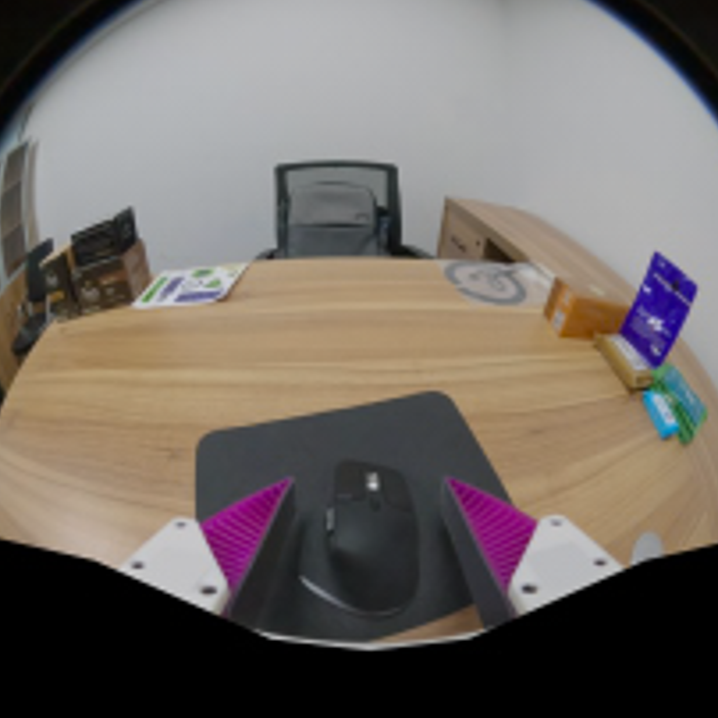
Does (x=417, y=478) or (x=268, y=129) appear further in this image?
(x=268, y=129)

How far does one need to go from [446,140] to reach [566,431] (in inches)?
63.41

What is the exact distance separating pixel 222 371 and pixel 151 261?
1.79 meters

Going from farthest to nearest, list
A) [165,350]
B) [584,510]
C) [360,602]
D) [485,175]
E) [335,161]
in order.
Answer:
1. [485,175]
2. [335,161]
3. [165,350]
4. [584,510]
5. [360,602]

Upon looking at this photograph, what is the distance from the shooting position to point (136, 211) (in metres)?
1.32

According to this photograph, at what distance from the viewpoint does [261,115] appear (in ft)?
3.71

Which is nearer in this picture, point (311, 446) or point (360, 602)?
point (360, 602)

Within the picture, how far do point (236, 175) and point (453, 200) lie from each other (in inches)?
43.32

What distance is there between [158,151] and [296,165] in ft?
3.49

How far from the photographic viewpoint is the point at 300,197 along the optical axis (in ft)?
2.72

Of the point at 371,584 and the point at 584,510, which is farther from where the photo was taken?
the point at 584,510

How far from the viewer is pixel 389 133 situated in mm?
1267

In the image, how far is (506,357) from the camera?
37.3 centimetres

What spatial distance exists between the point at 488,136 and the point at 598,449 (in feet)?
5.62

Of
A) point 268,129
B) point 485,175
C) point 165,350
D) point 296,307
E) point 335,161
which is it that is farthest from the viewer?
point 485,175

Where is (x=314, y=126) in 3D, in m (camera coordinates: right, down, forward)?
(-0.234, -1.167, 1.216)

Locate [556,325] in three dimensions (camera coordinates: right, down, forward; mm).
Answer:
(317, -57, 428)

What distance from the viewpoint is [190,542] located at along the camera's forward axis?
83 mm

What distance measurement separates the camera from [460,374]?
0.34 m

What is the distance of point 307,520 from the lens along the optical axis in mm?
210

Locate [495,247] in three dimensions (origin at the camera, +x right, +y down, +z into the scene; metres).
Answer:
(0.455, -0.380, 0.926)

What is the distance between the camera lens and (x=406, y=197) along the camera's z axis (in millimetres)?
1502

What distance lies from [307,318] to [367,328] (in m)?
0.08
